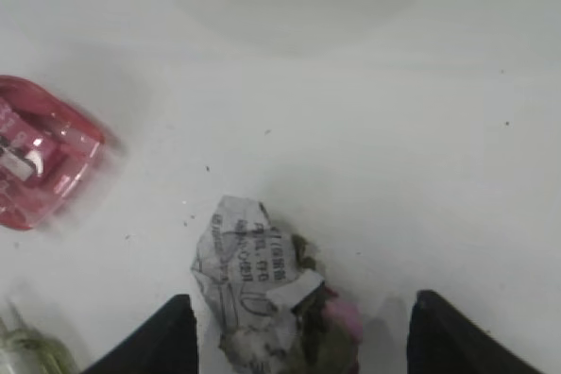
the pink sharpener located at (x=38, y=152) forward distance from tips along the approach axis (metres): 0.025
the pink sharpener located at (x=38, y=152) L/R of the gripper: left
